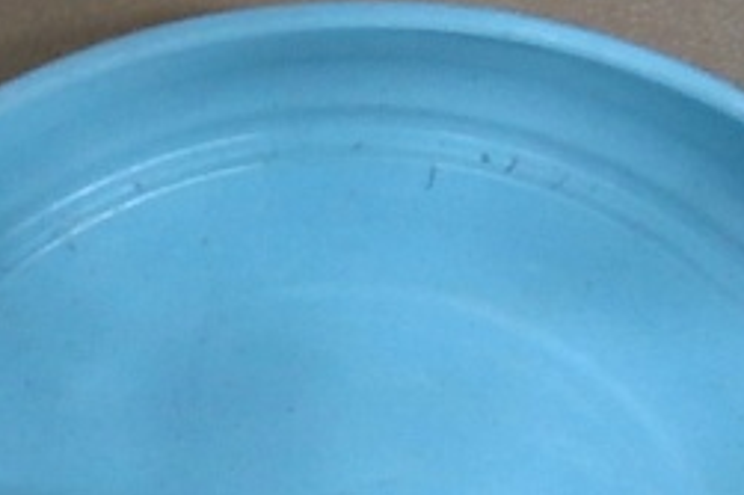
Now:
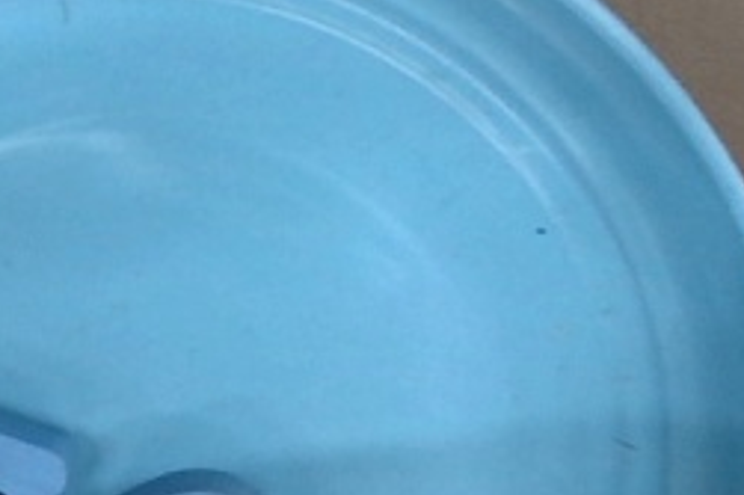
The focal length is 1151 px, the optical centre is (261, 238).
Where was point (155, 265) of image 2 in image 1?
[433, 448]
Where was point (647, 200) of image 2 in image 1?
out of view
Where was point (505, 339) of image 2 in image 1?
out of view
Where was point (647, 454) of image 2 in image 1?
out of view
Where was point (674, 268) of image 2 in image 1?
out of view
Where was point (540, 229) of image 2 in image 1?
out of view
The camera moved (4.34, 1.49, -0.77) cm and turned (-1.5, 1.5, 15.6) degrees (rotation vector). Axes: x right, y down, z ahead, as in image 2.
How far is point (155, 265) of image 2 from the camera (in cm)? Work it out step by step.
In image 1: (433, 448)
Lens distortion: small
Without the rotation = (433, 448) rotated by (1.5, -1.5, -15.6) degrees = (448, 367)
Shift in x = 448 − 155 = 293 px
Pixels from centre = 448 − 261 = 187 px
Depth = (focal length × move right − pixels from centre × move ahead) / shift = (1151 × 4.34 − 187 × (-0.77)) / 293 = (4995.34 − (-143.99)) / 293 = 5139.33 / 293 = 17.5 cm
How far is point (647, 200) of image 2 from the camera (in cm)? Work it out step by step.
In image 1: out of view, so can't triangulate
Depth by eye ≈ 16.4 cm
